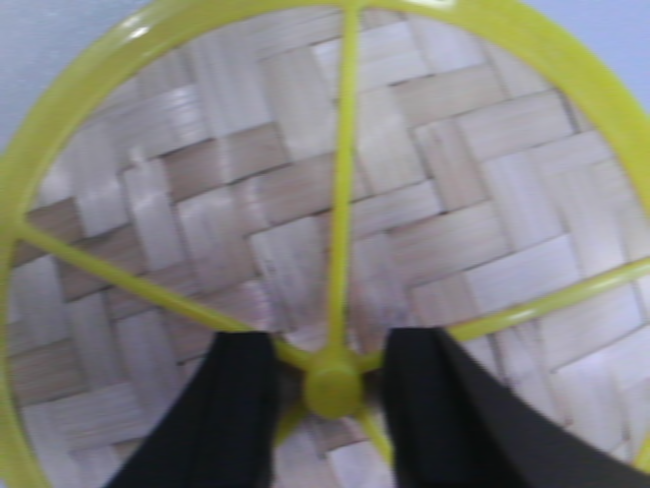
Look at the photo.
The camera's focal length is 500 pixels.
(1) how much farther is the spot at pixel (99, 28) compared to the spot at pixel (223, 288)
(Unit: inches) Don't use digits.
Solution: One inch.
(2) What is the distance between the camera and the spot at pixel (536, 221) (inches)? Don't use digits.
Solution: Five inches.
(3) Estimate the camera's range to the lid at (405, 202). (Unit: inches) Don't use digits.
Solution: Five inches.
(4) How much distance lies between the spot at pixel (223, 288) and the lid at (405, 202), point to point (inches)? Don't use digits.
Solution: Two inches.
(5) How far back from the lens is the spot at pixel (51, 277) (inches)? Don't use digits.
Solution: Six inches.
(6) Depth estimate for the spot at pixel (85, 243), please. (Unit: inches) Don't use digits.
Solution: Five inches.
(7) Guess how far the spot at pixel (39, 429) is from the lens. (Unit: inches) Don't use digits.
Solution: Six inches.
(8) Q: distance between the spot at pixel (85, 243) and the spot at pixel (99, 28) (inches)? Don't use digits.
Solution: Three inches.
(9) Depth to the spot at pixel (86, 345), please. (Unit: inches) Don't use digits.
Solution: Five inches.
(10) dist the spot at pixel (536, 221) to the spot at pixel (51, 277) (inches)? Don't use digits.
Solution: Five inches.
